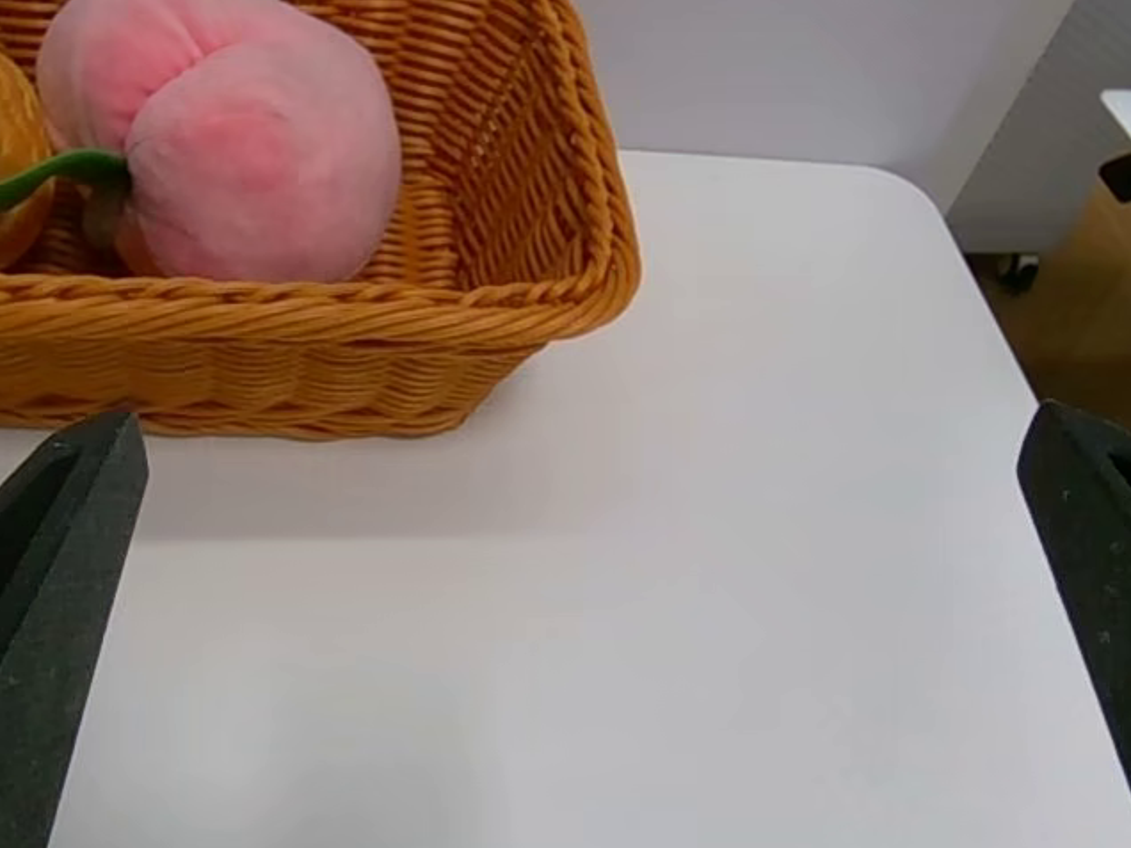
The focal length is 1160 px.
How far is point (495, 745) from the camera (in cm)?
32.8
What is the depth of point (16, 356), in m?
0.325
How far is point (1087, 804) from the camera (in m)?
0.344
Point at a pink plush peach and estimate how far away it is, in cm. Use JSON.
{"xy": [205, 80], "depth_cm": 33.0}
